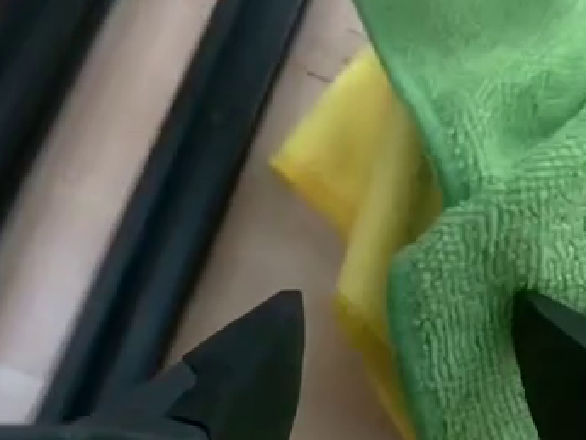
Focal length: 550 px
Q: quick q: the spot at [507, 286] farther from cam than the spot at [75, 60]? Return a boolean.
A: false
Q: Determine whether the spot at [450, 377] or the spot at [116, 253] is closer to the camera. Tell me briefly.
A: Should be the spot at [450, 377].
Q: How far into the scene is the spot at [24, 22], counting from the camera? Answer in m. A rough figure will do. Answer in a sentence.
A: I'd say 0.17 m.
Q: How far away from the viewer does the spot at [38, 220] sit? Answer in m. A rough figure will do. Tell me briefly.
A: 0.17 m or so.
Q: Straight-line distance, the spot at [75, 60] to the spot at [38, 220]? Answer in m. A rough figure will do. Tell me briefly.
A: About 0.05 m.
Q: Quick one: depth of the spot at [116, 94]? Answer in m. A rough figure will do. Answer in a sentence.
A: I'd estimate 0.17 m.
